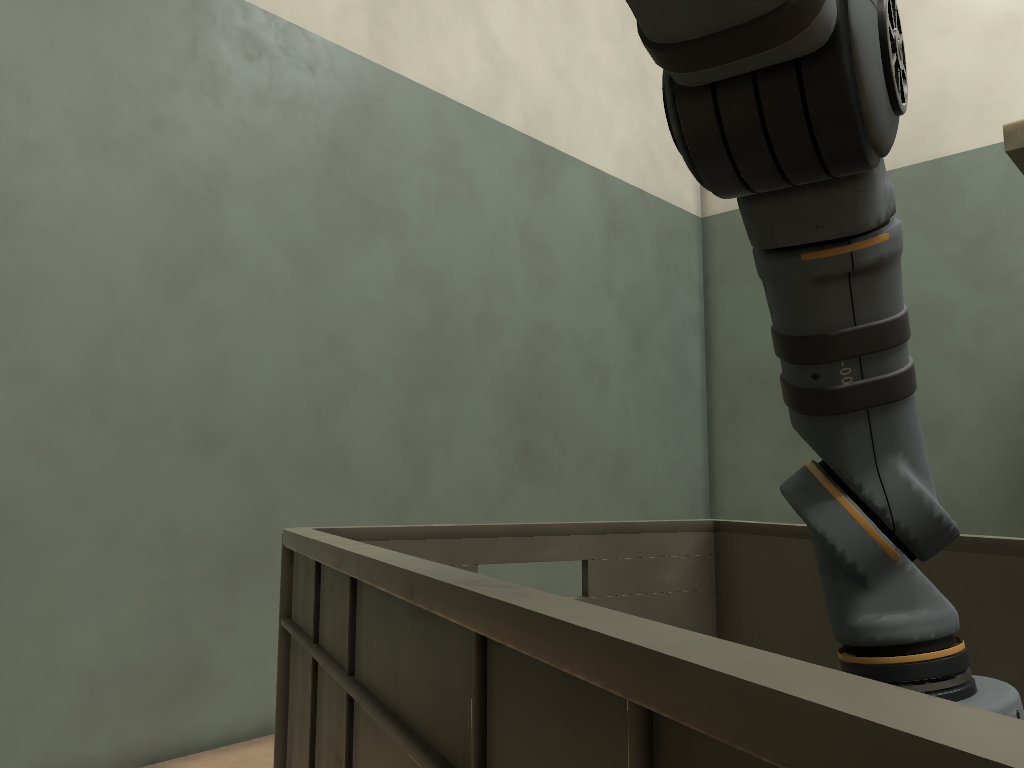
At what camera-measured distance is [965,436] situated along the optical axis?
172.5cm

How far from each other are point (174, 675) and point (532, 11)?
1.475 meters

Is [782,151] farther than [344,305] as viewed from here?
No

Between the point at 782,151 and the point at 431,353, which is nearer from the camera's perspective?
the point at 782,151

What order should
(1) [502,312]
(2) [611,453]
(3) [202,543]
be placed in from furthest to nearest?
(2) [611,453] → (1) [502,312] → (3) [202,543]

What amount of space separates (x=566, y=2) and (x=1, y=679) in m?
1.695

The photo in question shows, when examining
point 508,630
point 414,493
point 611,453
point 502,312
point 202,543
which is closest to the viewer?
point 508,630

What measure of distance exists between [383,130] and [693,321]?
106.4 cm

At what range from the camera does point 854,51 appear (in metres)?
0.302

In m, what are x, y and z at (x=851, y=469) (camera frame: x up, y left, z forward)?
(-0.044, -0.175, 0.411)

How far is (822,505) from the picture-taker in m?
0.420

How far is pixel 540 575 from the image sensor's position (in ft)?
5.292

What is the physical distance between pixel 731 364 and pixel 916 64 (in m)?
0.826

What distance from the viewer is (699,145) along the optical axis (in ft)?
1.124

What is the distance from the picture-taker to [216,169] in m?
1.171

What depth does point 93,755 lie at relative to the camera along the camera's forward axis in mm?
985

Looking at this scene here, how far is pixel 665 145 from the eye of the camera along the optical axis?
6.960 feet

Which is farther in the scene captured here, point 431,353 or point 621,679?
point 431,353

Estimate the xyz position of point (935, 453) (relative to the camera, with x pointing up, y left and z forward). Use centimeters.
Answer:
(-15.4, -93.5, 176.3)

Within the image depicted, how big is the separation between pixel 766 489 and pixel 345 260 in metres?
1.248

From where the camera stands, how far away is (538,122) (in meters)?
1.736

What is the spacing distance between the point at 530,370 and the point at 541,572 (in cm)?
41.1

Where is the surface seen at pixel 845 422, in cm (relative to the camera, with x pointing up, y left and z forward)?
(-2.0, -16.9, 40.5)
